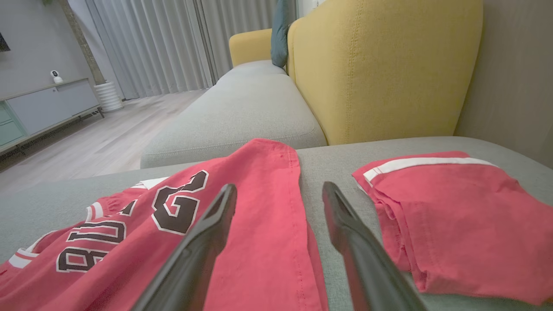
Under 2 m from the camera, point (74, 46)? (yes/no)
No.
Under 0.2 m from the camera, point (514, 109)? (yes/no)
No.
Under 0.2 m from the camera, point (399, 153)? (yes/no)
No.
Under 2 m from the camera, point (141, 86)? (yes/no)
No.
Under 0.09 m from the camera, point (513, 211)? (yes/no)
No.
